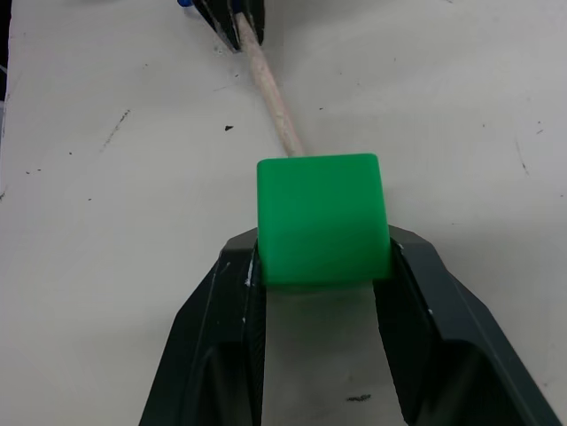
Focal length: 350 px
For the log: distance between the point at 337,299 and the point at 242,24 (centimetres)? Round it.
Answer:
Approximately 9 cm
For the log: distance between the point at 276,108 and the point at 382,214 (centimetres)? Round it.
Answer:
Approximately 5 cm
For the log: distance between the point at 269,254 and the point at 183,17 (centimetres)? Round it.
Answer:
Approximately 11 cm
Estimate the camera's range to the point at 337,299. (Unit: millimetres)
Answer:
Approximately 86 mm
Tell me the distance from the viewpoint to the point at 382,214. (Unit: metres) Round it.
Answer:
Approximately 0.08 m
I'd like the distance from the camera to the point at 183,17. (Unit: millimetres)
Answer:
Approximately 130 mm
